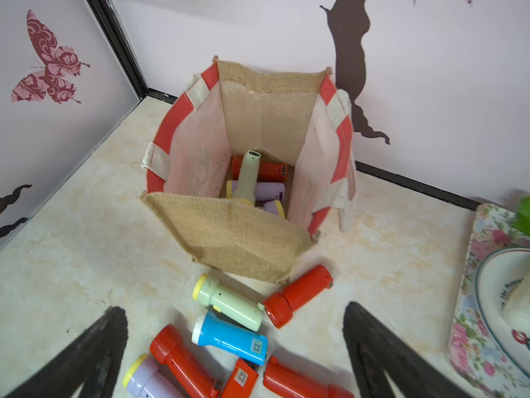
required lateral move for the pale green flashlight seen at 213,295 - left
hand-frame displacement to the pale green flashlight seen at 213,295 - 39 mm left, 223 mm down and 199 mm forward
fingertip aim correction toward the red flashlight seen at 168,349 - 103 mm left and 267 mm down
